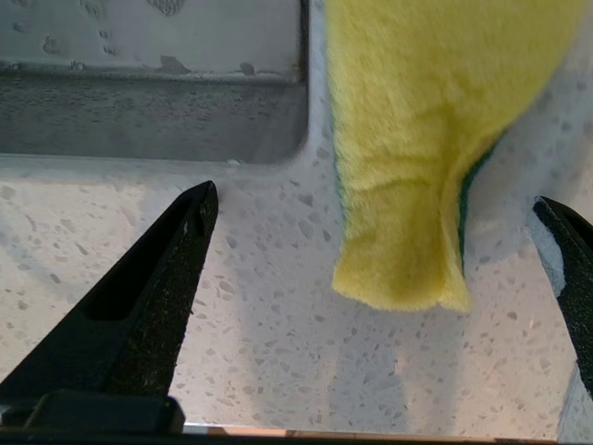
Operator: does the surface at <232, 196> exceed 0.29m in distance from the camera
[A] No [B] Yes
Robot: A
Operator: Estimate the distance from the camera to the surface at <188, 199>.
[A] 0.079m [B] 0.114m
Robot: B
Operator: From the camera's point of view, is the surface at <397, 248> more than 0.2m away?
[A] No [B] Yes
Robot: A
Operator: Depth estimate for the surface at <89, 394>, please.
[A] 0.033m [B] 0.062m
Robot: B
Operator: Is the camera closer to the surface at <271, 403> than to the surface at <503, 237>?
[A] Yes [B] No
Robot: B
